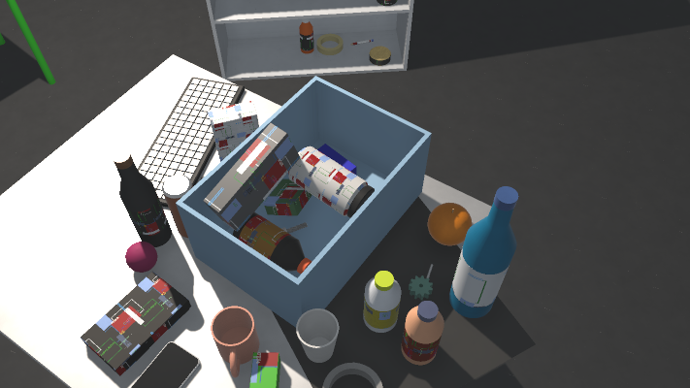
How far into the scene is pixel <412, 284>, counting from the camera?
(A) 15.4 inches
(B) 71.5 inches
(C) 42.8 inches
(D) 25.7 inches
C
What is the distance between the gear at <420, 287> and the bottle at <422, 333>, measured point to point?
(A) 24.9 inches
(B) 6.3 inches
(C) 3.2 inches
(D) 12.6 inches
B
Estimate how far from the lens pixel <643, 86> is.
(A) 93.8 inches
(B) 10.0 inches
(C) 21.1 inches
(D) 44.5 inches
A
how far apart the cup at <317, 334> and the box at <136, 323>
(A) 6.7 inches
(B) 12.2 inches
B
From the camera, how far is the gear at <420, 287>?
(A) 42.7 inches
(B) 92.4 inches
A
